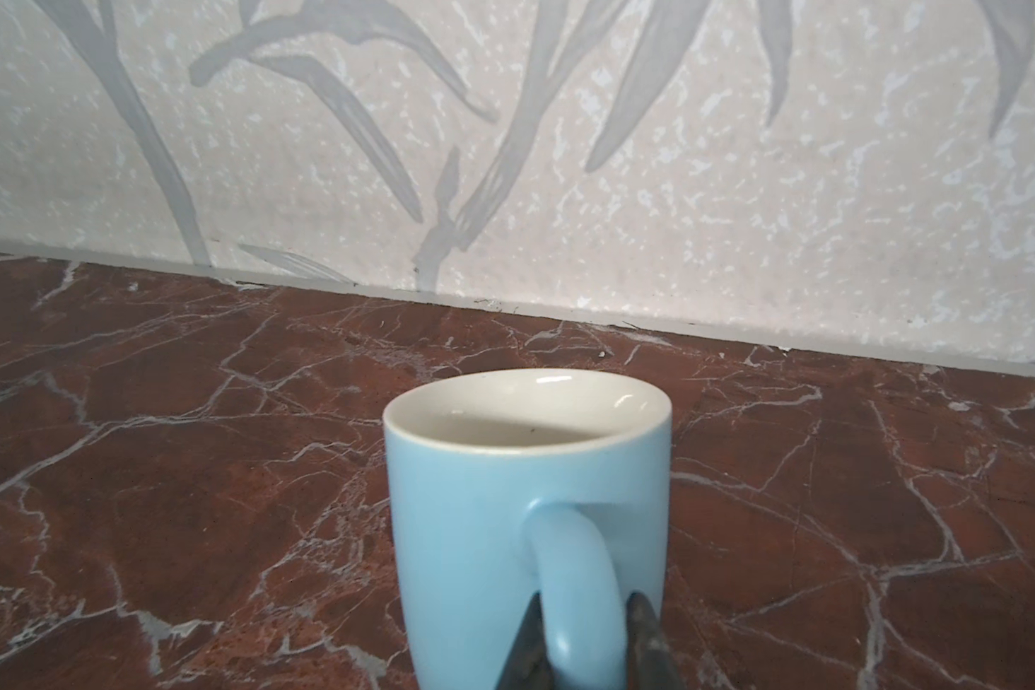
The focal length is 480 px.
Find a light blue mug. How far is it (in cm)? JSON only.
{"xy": [526, 457], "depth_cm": 10.4}
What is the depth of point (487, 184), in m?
0.344
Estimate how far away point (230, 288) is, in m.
0.363
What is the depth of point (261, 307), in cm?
34.6
